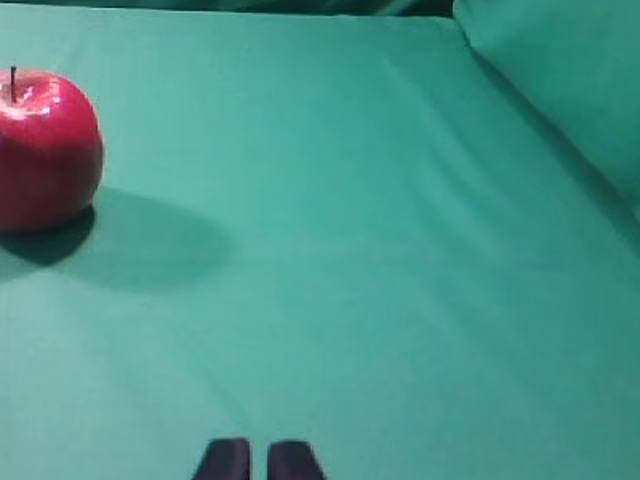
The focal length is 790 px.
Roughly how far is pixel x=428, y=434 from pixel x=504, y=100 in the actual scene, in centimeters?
Roughly 32.8 centimeters.
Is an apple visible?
yes
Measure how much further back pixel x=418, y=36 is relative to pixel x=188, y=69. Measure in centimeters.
Close to 8.7 centimeters.
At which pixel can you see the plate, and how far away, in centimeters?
I don't see the plate anywhere in the frame.
